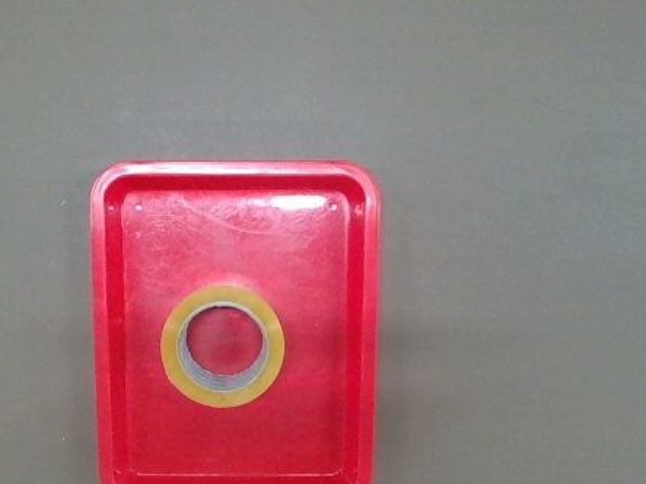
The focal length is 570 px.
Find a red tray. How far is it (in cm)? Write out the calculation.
Position in the image: (261, 245)
Edges: (95, 336), (375, 336)
Span in pixels = 375 - 95 = 280 px
Actual span ≈ 26.2 cm
Depth = focal length × actual span / span in pixels = 570 × 26.2 / 280 = 53.3 cm
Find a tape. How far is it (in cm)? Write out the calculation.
Position in the image: (203, 387)
Edges: (161, 346), (283, 346)
Span in pixels = 283 - 161 = 122 px
Actual span ≈ 11.0 cm
Depth = focal length × actual span / span in pixels = 570 × 11.0 / 122 = 51.4 cm
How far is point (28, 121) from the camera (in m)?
0.54
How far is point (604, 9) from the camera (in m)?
0.52
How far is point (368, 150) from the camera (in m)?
0.54
